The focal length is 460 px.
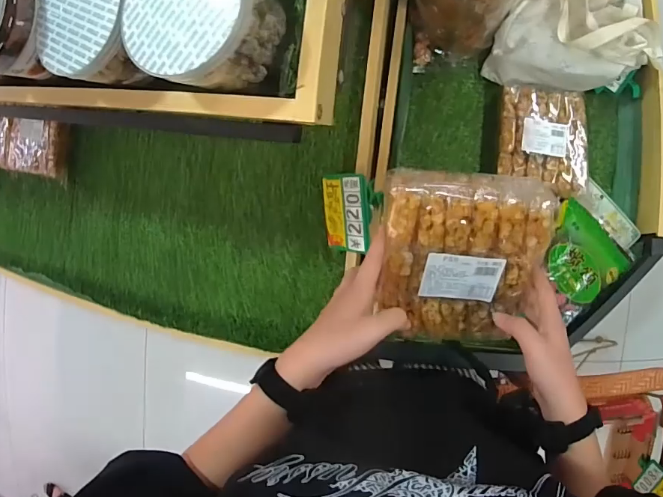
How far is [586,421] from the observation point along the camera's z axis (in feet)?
1.17

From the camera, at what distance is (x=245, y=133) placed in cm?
37.4

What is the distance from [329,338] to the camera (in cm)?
38.2

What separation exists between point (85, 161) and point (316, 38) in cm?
74.2

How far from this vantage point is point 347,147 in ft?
2.38

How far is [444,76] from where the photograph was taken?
2.570ft

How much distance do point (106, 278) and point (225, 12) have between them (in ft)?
2.44

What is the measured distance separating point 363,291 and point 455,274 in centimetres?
10.5

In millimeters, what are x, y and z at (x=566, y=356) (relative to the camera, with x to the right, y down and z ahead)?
(209, 107, 374)

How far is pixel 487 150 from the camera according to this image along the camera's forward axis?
0.77 metres

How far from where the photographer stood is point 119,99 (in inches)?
13.50

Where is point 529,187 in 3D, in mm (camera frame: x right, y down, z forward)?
(192, -55, 414)

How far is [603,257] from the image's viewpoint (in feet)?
2.22

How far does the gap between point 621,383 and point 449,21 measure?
71.3 cm

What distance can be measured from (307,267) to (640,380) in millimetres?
643

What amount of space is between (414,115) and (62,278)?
0.79 metres

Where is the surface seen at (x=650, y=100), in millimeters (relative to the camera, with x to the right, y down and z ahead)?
(600, -255, 678)

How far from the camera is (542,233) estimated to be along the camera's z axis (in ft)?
1.35
